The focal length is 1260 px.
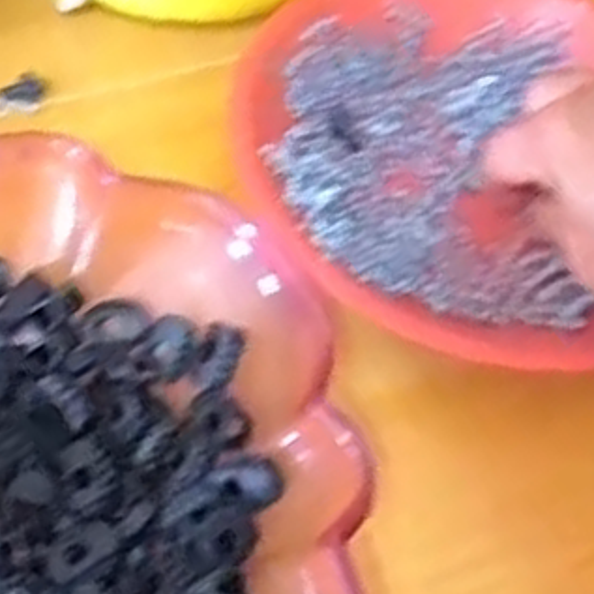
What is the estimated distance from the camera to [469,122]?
0.507 m

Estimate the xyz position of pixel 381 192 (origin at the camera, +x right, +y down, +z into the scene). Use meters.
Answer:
(0.031, -0.040, 0.481)

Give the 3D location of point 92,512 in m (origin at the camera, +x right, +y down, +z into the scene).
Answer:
(-0.061, 0.064, 0.380)

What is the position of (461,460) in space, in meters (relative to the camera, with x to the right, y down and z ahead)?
(0.054, 0.053, 0.436)

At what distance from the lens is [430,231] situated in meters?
0.474

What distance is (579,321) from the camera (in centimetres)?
46.0

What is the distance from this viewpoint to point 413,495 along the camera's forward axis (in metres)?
0.430

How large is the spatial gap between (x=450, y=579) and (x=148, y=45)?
0.236m

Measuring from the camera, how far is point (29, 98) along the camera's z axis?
19.04 inches

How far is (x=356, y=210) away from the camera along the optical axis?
18.59 inches

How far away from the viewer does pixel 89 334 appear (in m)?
0.409

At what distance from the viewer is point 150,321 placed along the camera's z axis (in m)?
0.408

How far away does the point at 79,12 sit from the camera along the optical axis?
0.520 m
